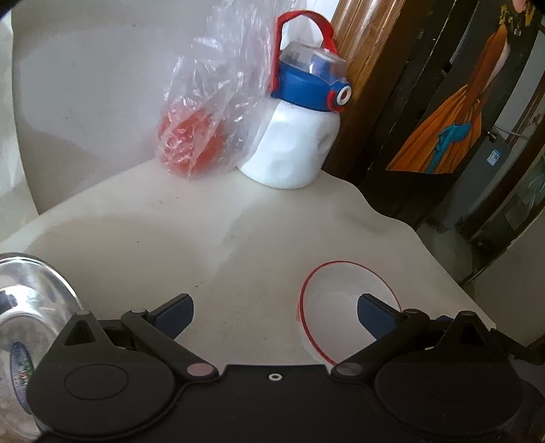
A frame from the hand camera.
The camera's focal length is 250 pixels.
Input: Which of the two, the spot at (104, 213) or the spot at (142, 290), is further from the camera?
Output: spot at (104, 213)
Input: Between the spot at (362, 96) and the spot at (182, 121), what's the distance (cm)? Round it. Leave out the unit.
Output: 24
Input: How far away from the viewer does the spot at (107, 223) sit (cm)? Round it. Leave out the unit.
Output: 19
Input: The spot at (362, 96) is less than 20 centimeters from camera, true? Reply YES or NO.
Output: NO
Input: Give me the range from the camera to the spot at (142, 321). (in cm) Round it. Leave out the unit.
Output: 8
